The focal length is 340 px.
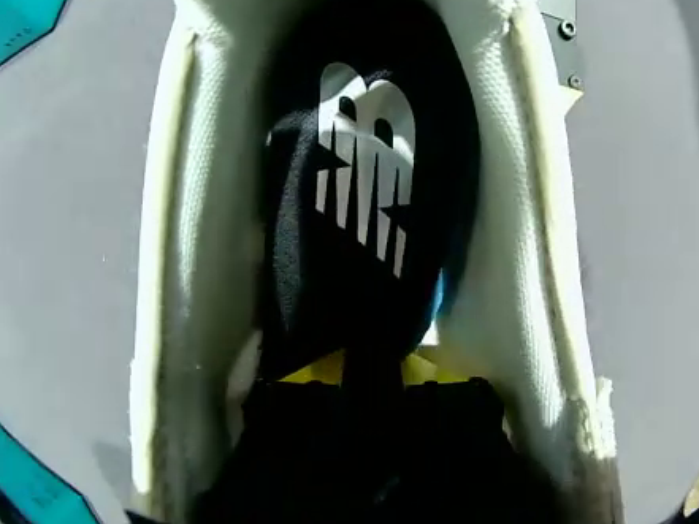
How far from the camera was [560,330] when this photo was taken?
0.161 feet

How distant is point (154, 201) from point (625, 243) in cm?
18.4

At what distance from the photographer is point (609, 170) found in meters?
0.121

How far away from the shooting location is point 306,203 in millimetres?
98

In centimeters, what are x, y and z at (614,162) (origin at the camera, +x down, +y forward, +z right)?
(-4.6, 12.0, 12.8)

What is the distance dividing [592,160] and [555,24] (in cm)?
8.3

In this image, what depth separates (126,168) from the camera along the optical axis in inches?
5.46

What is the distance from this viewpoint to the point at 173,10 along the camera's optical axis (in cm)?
12.7

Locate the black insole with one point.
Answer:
(360, 168)

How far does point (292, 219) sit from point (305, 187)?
10mm

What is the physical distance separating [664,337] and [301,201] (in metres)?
0.209

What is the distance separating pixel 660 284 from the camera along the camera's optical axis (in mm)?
124

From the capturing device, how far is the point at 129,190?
0.459 feet

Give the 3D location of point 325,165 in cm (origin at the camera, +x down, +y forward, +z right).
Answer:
(-2.8, 9.6, -0.7)

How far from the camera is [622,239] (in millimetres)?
124

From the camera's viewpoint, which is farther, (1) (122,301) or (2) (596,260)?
(1) (122,301)
